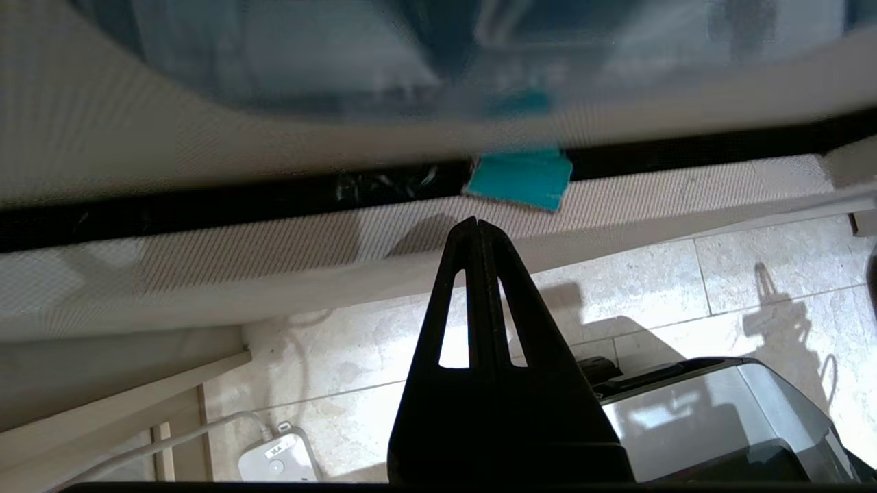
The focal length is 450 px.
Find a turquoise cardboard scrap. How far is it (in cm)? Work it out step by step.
Position in the image: (522, 177)
Edge pixels: (478, 165), (568, 182)
Size in the image = √((568 - 478)² + (182 - 165)²) = 92 px
Physical size ≈ 2.7 cm
Depth = focal length · physical size / size in the image = 450 · 2.7 / 92 = 13.2 cm
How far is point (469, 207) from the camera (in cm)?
13.2
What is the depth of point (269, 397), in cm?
68.7
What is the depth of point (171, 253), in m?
0.128
